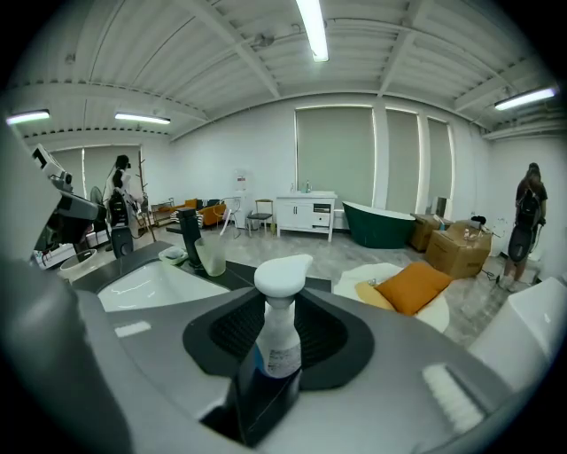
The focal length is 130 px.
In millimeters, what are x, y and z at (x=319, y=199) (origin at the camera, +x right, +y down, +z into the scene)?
(630, -364, 2062)

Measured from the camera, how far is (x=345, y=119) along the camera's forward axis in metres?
2.026

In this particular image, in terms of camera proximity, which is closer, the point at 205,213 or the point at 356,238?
the point at 356,238

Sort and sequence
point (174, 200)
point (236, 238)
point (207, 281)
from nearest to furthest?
1. point (207, 281)
2. point (236, 238)
3. point (174, 200)

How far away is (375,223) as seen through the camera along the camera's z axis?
66.54 inches

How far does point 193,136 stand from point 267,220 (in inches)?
129.53

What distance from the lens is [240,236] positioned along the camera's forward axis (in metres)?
2.530

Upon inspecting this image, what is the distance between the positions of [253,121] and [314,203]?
2.247 metres

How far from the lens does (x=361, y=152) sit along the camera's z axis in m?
2.118

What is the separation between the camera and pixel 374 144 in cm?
199.2

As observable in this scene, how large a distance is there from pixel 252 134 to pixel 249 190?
125.2cm

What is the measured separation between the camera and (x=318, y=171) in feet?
8.183

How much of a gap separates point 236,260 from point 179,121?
381.8cm

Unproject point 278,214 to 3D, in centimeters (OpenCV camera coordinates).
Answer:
(-1.7, -13.9, 235.8)

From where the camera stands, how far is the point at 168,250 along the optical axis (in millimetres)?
419

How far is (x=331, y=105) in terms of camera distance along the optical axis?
1.982 m

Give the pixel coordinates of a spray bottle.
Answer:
(276, 350)

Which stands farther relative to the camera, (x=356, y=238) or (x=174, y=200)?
(x=174, y=200)
